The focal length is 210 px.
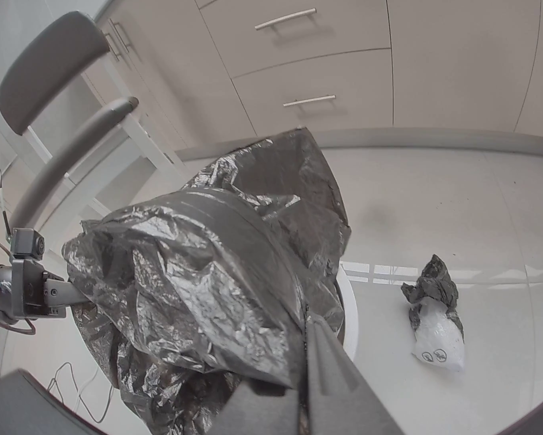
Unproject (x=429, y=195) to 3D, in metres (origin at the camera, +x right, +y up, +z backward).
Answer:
(0.417, 0.055, -0.448)

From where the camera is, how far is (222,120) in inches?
27.54

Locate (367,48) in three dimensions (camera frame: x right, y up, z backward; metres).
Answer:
(0.211, 0.388, -0.353)

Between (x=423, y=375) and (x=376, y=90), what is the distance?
2.090ft

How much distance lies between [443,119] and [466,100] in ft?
0.28

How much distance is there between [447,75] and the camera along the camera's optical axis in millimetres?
311

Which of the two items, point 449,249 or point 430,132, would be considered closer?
point 449,249

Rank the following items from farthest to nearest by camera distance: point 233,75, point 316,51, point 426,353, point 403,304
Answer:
point 233,75, point 316,51, point 403,304, point 426,353

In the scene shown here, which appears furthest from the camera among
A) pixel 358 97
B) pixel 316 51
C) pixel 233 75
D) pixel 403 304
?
pixel 233 75

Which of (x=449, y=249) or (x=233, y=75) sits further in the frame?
(x=233, y=75)

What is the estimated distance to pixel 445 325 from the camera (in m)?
0.24

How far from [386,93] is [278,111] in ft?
1.05

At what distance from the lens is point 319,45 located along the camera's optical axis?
389 millimetres

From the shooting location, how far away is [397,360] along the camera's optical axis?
0.29 meters

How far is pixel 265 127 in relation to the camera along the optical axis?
2.179 ft

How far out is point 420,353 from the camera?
0.26 m

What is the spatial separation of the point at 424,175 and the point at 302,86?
1.411ft

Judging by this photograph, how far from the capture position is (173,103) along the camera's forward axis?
69.8 centimetres

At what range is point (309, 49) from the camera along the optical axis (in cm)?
40.6

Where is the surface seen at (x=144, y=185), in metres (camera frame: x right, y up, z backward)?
(-0.742, 0.175, -1.104)

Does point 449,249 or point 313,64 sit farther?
point 313,64

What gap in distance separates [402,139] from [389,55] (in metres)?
0.29

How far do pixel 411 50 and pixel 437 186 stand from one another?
358 millimetres
